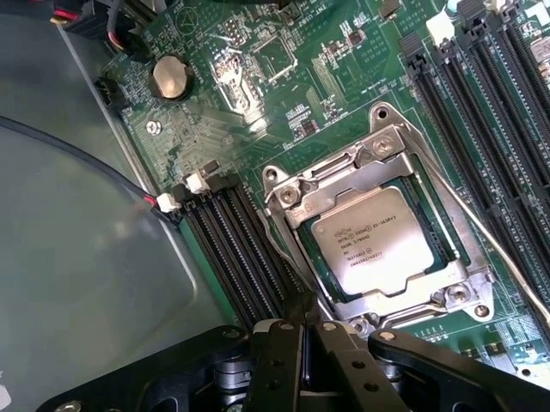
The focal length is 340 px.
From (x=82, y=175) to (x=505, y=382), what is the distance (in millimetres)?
169

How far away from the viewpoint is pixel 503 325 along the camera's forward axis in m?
0.142

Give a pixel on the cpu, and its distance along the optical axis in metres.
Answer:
(375,249), 0.146 metres

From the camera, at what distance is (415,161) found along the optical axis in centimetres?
13.8

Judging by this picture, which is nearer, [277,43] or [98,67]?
[277,43]

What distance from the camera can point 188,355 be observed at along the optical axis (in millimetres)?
93

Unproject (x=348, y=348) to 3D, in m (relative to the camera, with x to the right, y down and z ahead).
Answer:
(0.021, 0.040, 0.096)

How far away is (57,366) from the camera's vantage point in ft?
0.363

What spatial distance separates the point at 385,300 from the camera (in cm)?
15.0

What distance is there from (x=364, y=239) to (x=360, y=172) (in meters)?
0.029

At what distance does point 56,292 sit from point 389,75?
0.153 m

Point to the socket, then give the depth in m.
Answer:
(339, 172), 0.146 m

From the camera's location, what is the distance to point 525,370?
5.60 inches

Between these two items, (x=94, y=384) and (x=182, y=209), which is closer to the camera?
(x=94, y=384)

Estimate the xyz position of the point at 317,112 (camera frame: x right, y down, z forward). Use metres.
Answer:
(0.019, -0.043, 0.150)

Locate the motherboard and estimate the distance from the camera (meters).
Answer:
[259,112], 0.159 meters

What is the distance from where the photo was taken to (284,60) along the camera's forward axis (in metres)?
0.150

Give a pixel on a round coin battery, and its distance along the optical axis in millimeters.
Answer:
(169,77), 165 millimeters

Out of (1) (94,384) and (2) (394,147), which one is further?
(2) (394,147)

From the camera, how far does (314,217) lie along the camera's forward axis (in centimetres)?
15.3

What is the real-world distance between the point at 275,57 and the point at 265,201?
6.6 centimetres
